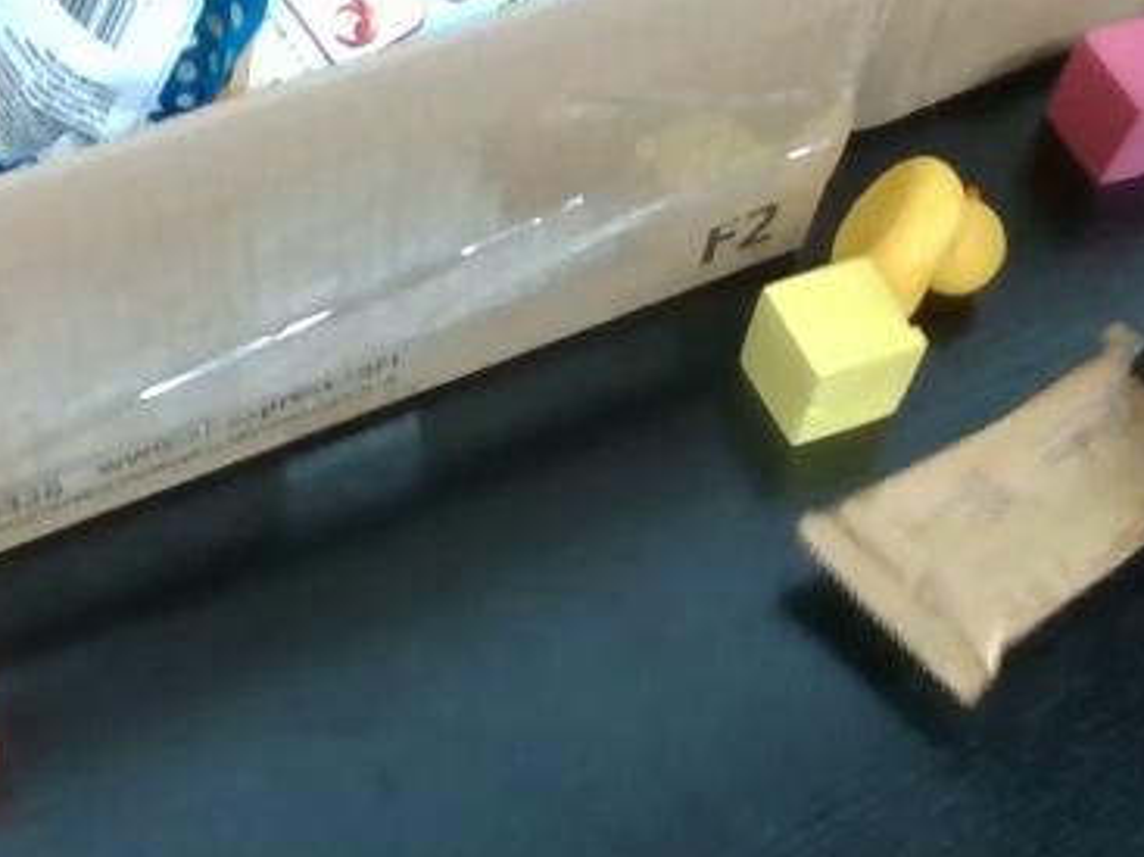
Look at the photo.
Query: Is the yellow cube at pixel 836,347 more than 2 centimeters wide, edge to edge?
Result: yes
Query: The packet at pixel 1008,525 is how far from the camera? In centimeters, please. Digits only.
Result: 55.4
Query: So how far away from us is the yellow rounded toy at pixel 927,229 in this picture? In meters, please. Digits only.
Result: 0.592
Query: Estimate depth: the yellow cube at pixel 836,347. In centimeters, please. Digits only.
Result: 56.4
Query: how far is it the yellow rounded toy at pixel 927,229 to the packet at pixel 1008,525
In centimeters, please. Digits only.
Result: 10.2
